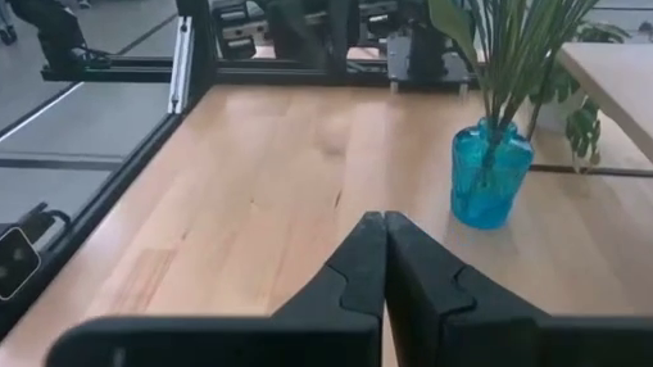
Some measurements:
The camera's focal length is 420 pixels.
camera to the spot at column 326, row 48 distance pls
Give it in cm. around 39.5 centimeters
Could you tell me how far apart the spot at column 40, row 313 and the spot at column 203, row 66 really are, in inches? around 16.9 inches
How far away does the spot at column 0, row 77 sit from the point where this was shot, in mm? around 2793 millimeters
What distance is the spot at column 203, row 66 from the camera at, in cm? around 65.2 centimeters
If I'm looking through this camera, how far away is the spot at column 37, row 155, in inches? around 79.1 inches
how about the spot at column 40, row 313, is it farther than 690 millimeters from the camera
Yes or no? no
